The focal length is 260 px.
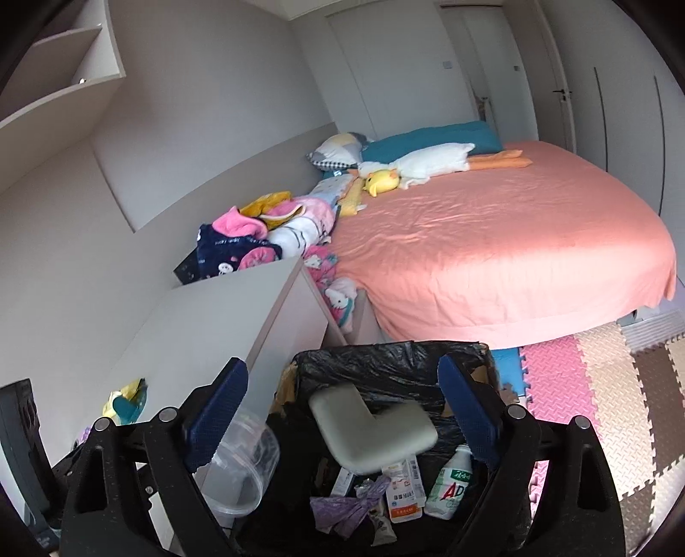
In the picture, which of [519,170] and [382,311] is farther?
[519,170]

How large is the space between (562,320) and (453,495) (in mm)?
843

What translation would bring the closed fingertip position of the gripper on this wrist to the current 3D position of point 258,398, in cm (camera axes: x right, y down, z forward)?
(-12.4, 12.3, 21.7)

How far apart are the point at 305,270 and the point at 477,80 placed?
4.090 metres

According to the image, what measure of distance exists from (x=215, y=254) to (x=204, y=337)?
399mm

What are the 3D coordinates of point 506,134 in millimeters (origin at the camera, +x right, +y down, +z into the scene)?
(2442, -2303, 2874)

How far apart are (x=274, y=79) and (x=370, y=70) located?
1.283 m

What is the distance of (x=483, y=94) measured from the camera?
2.650 metres

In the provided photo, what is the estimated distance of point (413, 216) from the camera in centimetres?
111.2

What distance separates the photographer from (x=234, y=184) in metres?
1.032

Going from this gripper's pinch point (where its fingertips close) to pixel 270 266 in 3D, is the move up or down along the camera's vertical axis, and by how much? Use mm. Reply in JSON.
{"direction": "up", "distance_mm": 82}

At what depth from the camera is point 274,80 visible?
1410 mm

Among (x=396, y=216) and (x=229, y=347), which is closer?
(x=229, y=347)

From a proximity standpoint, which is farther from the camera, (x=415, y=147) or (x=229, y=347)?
(x=415, y=147)

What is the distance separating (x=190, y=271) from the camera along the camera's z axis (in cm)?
77.7

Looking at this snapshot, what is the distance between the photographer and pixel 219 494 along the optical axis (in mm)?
227

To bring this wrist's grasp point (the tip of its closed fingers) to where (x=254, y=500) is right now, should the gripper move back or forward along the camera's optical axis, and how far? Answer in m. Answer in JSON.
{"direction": "forward", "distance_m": 0.122}

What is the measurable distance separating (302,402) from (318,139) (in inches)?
85.35

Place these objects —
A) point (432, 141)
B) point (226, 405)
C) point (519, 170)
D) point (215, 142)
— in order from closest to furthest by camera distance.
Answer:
point (226, 405) < point (215, 142) < point (519, 170) < point (432, 141)

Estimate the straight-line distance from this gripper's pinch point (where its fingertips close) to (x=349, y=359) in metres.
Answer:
0.287

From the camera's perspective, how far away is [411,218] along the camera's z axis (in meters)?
1.103

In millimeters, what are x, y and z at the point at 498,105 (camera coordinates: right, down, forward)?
(2300, -2693, 2663)

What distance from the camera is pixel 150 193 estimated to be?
0.640 metres

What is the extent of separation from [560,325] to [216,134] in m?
1.647

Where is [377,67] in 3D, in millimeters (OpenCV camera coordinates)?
(364, -2304, 2019)

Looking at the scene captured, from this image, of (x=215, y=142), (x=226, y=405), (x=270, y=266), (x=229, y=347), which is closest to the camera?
(x=226, y=405)

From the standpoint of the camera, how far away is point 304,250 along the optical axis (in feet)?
3.044
